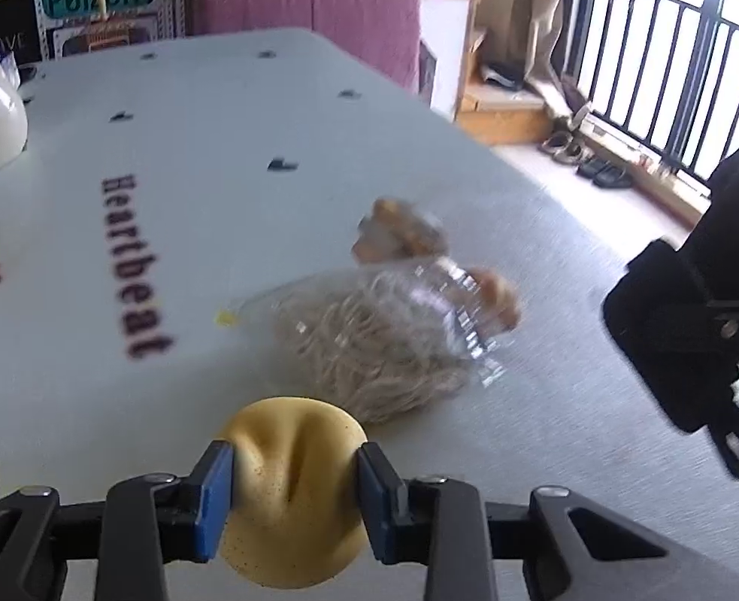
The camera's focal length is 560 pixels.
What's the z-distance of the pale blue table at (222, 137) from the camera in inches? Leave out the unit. 19.6
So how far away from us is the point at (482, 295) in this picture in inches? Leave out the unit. 11.3
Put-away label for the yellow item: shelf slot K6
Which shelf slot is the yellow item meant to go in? Slot K6
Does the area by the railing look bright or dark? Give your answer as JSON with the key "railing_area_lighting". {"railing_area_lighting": "bright"}
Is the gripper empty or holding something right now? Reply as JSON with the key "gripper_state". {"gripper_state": "holding something"}
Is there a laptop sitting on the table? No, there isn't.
